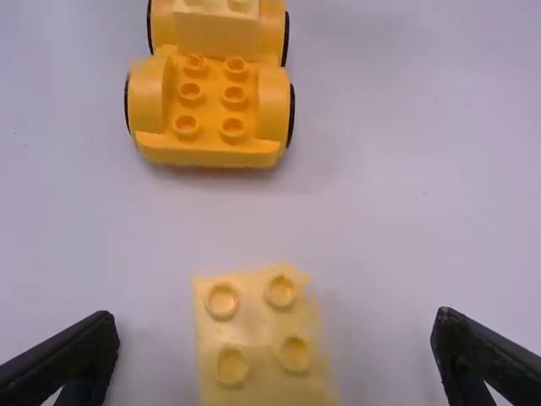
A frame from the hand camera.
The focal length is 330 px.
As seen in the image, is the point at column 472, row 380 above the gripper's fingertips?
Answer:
no
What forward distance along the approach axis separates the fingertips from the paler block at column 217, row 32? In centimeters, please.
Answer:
7.4
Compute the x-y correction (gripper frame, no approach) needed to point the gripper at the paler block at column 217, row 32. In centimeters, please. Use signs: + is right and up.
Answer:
[-2.2, 7.8]
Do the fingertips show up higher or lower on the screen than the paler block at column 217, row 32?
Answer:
lower
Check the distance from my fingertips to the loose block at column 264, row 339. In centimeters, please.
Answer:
0.6
